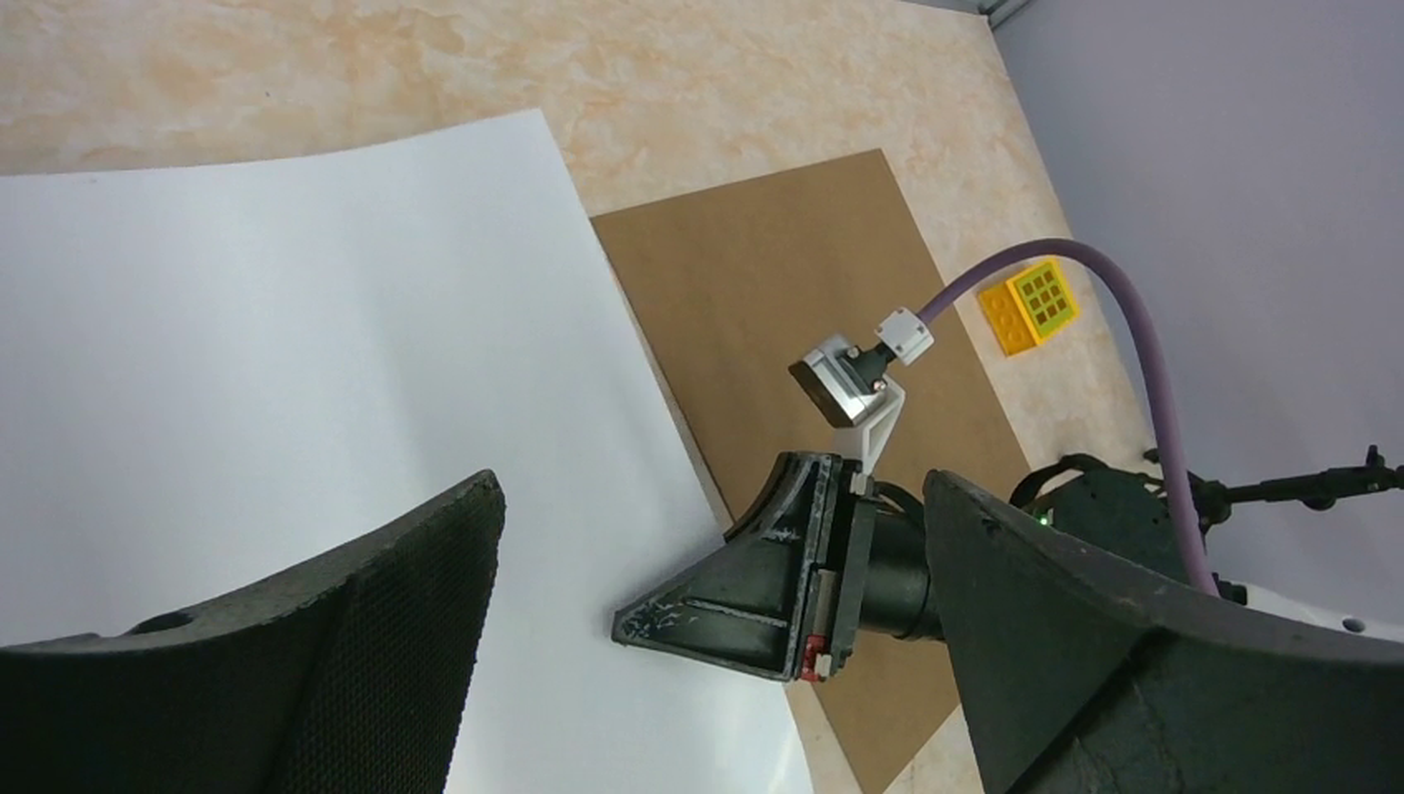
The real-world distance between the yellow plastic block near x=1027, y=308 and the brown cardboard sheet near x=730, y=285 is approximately 30.2 centimeters.
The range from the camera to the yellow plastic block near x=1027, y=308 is 63.2 centimeters.
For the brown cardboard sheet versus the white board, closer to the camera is the white board.
